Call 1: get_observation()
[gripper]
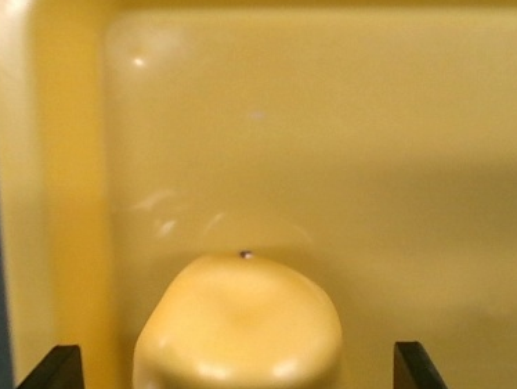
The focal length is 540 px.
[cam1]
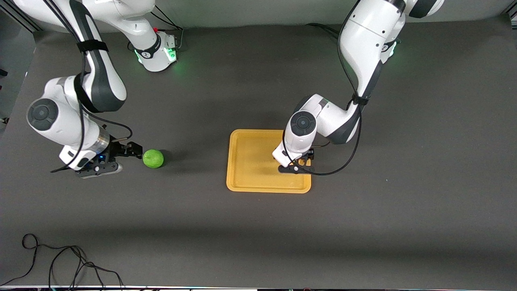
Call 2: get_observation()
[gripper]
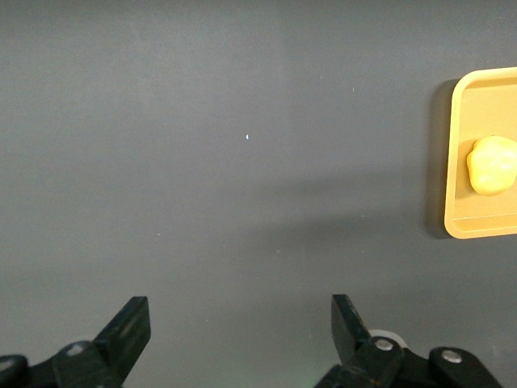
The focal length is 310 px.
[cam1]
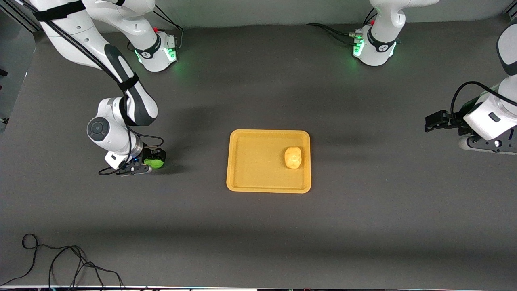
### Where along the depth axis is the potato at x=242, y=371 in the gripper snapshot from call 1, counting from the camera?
151 mm

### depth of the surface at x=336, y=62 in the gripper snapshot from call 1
181 mm

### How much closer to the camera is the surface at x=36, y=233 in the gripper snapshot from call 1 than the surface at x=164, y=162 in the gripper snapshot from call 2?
325 mm

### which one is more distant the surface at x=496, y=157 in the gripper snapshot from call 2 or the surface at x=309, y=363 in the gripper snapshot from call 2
the surface at x=309, y=363 in the gripper snapshot from call 2

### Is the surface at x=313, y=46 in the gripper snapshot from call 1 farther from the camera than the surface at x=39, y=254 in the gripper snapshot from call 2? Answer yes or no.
no

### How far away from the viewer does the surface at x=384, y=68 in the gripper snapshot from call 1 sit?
181 mm

